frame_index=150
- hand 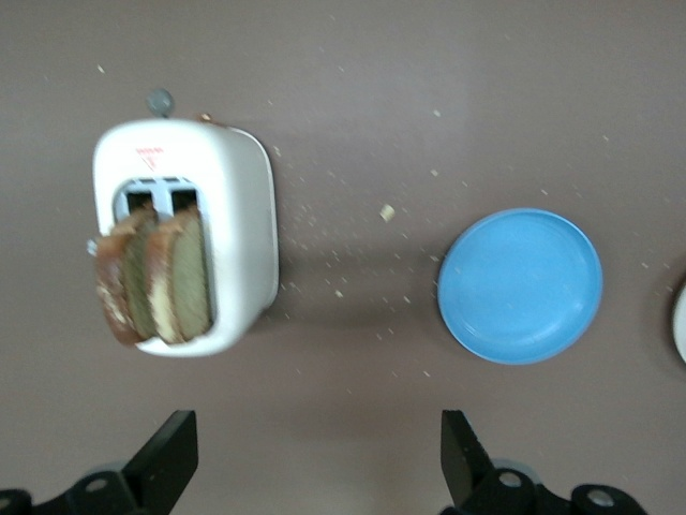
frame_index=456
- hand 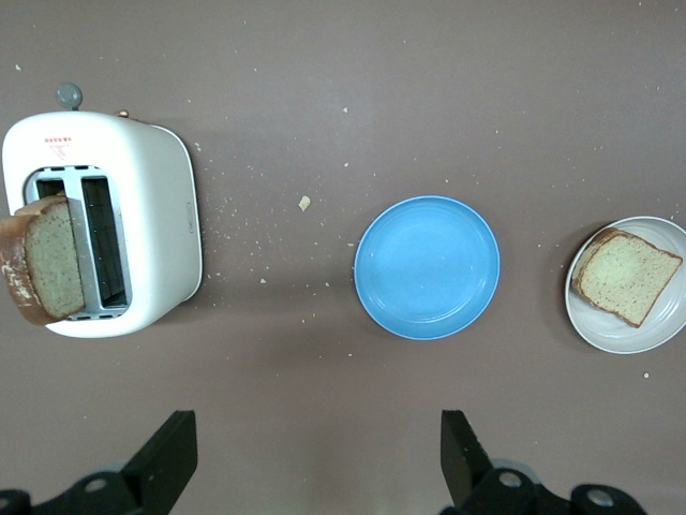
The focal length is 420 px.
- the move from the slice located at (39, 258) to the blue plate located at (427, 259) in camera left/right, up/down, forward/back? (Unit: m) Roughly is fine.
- Right by 0.37 meters, down by 0.00 meters, forward by 0.23 meters
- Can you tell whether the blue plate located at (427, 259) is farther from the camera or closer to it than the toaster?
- Farther
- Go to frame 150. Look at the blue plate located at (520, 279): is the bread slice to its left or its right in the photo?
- Left
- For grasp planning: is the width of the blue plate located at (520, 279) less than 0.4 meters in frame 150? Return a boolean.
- True
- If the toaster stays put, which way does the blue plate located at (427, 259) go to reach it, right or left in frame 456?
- Left
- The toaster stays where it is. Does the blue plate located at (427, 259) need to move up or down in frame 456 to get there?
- Up
